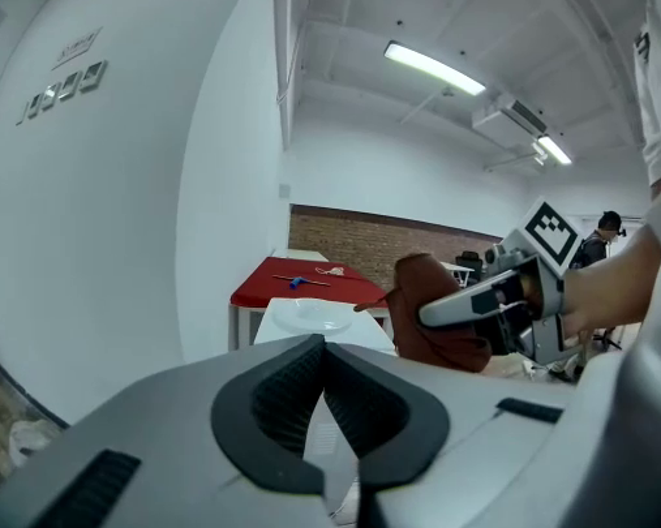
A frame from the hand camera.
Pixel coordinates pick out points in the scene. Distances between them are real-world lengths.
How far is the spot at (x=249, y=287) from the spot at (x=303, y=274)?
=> roughly 0.45m
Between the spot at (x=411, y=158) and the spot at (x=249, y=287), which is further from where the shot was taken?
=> the spot at (x=411, y=158)
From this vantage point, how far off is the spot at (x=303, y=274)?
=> roughly 1.28m
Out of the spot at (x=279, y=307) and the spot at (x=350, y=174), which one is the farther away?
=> the spot at (x=350, y=174)
